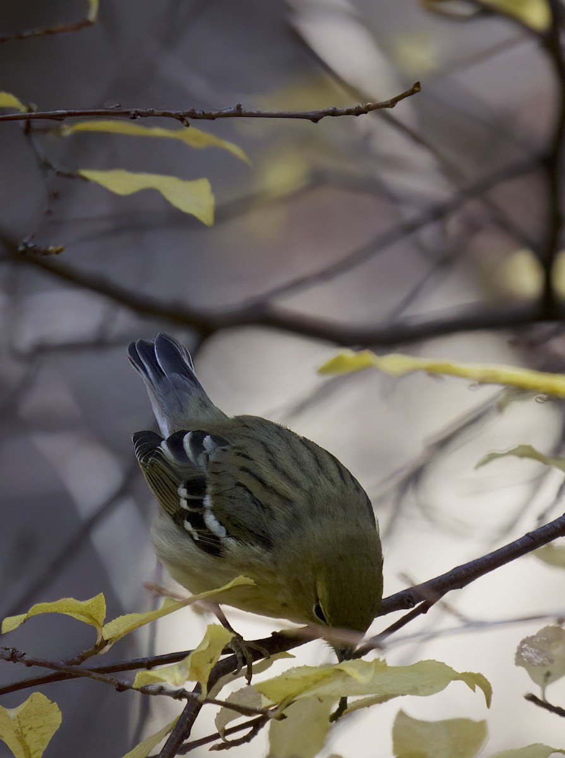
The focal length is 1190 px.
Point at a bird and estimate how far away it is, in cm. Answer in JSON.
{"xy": [253, 505], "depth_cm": 33.9}
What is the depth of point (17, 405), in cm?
49.9
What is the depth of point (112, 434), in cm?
48.8
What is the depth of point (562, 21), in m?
0.478
